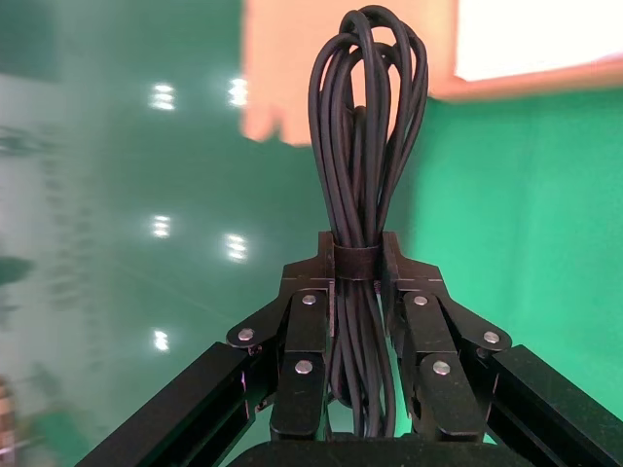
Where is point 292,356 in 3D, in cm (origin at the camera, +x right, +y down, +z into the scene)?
(-0.4, 2.9, 9.9)

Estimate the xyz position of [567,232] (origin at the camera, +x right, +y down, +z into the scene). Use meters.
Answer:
(0.199, -0.001, 0.317)

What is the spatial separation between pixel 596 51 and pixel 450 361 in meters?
0.294

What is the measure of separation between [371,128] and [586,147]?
0.794ft

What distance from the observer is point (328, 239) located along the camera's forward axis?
0.535 ft

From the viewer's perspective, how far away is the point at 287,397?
87mm

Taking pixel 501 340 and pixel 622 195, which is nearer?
pixel 501 340

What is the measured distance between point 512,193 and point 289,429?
0.317m

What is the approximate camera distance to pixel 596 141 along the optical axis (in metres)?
0.296

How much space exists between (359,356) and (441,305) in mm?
49

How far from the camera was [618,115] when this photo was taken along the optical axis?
0.286 m

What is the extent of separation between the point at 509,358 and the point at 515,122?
0.284 m

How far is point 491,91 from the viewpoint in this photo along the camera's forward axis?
334 millimetres

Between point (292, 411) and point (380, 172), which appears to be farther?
point (380, 172)

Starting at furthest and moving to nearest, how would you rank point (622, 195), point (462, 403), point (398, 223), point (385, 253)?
1. point (398, 223)
2. point (622, 195)
3. point (385, 253)
4. point (462, 403)

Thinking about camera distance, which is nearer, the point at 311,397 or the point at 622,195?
the point at 311,397

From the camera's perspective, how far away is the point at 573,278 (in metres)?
0.319

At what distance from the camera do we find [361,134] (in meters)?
0.149

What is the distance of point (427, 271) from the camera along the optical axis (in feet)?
0.450

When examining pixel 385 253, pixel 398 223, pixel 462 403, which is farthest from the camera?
pixel 398 223

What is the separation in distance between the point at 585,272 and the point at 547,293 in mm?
33

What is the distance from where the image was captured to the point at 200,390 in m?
0.091

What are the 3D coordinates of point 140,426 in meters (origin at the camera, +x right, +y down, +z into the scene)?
(-0.033, 0.037, 0.082)
